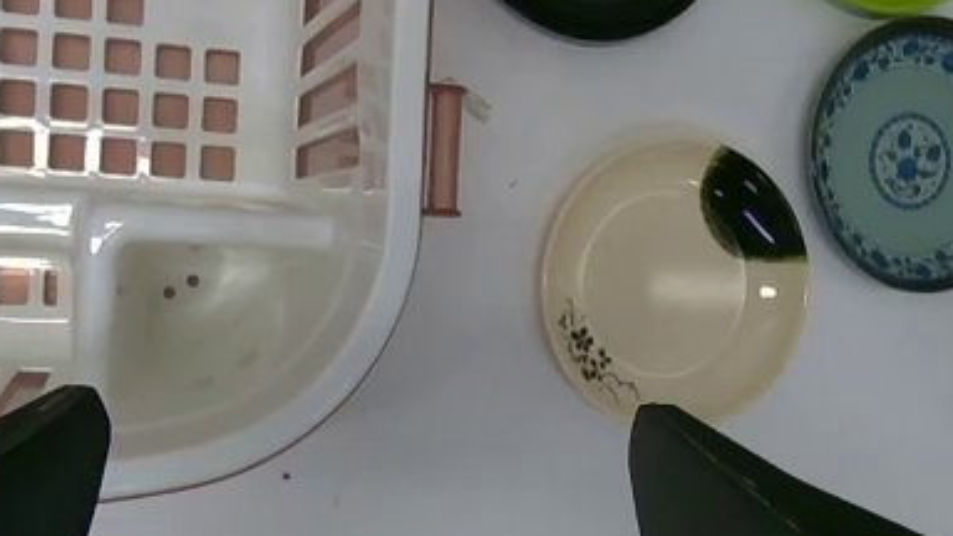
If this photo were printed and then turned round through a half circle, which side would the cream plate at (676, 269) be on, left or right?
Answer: Left.
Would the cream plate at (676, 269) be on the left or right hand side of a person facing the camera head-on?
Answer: Left.
